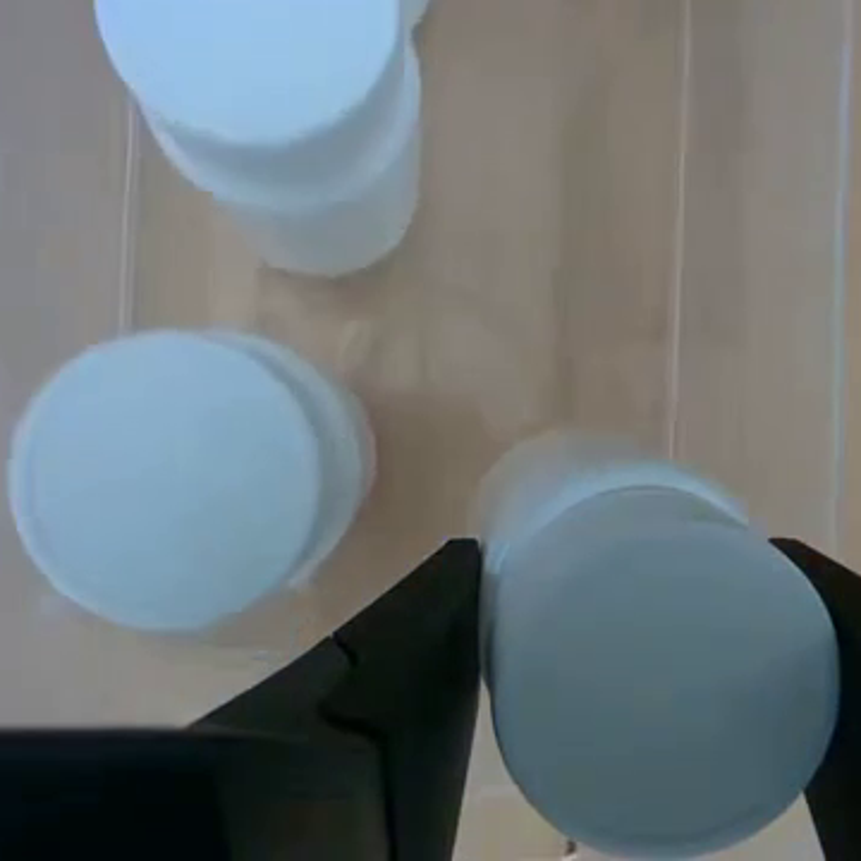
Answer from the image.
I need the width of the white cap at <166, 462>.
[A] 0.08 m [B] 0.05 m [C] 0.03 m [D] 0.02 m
C
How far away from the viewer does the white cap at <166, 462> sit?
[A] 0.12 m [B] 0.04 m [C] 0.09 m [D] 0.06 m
C
